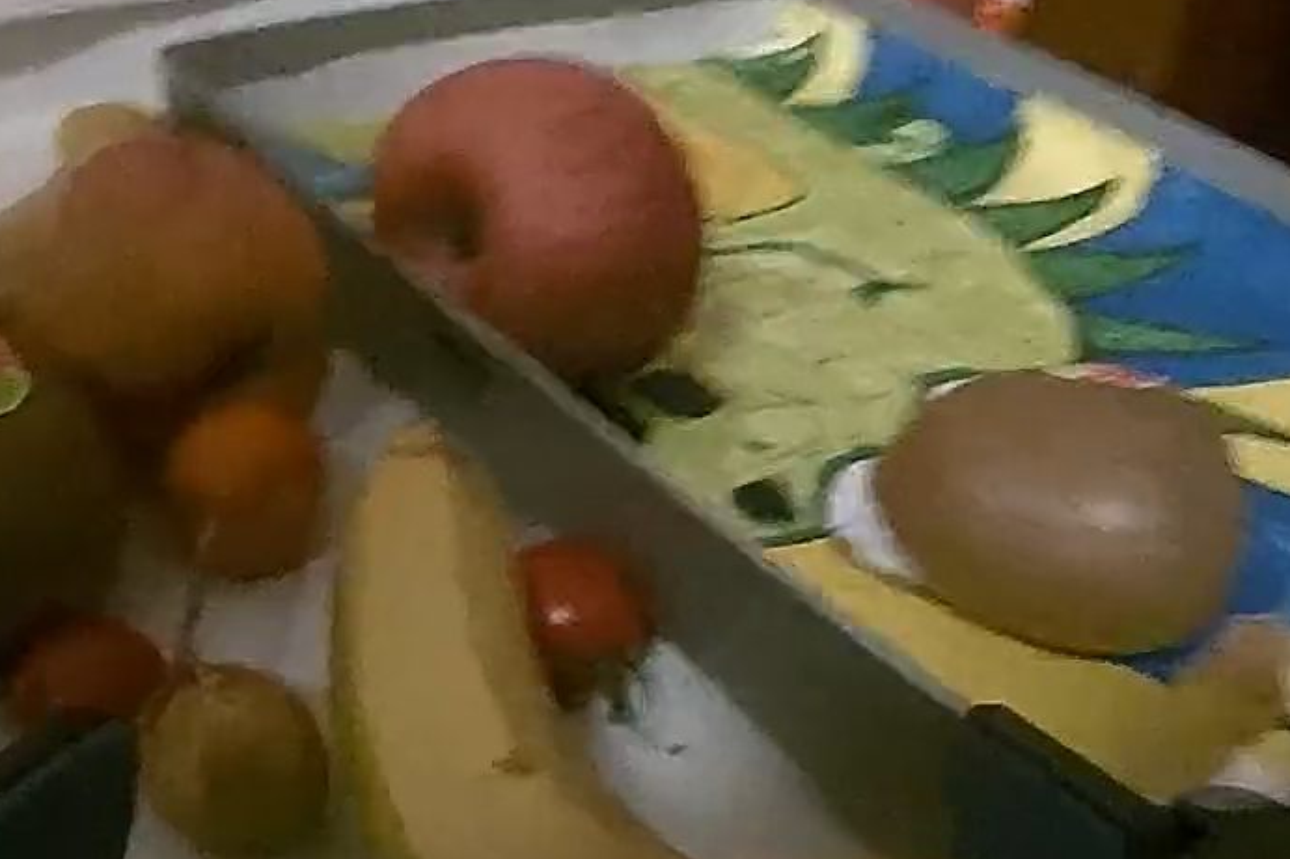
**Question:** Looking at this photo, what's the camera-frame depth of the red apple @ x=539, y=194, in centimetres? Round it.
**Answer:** Somewhere near 27 cm.

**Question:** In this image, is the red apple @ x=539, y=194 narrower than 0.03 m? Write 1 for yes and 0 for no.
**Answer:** 0

